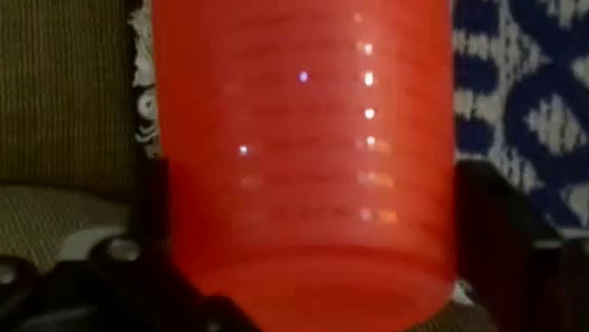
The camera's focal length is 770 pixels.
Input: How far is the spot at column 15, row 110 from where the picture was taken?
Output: 446 millimeters.
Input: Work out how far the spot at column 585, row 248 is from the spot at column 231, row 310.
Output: 63 millimeters.
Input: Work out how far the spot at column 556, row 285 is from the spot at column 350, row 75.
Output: 52 millimeters.
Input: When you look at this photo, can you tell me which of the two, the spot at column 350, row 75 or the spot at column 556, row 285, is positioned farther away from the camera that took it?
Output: The spot at column 350, row 75.
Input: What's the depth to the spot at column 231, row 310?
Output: 101 millimeters.
